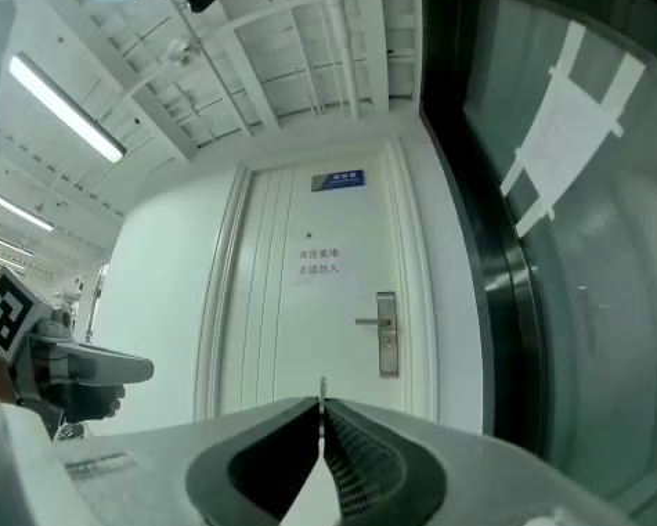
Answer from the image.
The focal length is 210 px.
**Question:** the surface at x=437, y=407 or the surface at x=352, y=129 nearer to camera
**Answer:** The surface at x=437, y=407 is closer.

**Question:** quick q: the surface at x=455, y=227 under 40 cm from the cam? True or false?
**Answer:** False

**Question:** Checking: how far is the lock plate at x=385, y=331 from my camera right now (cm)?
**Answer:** 74.3 cm from the camera.

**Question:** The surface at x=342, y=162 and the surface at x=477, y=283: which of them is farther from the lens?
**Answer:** That would be the surface at x=342, y=162.

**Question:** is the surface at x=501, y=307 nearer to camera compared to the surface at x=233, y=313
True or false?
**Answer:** True

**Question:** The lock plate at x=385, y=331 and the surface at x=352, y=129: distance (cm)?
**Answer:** They're about 126.9 cm apart.

